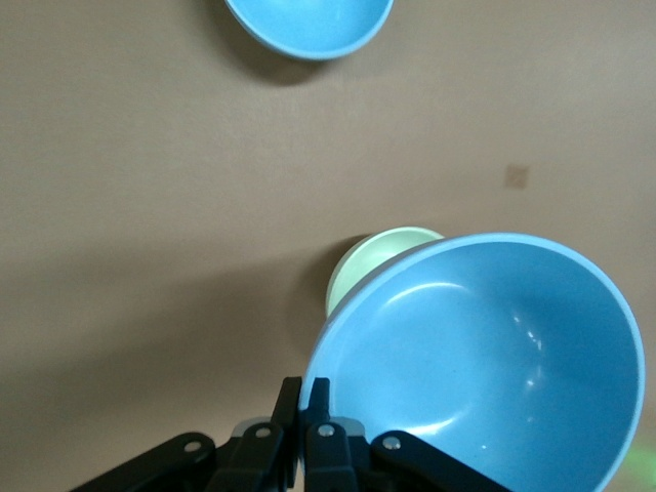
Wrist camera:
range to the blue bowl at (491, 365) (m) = 0.183
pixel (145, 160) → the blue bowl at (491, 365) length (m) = 0.277
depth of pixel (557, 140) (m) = 0.432
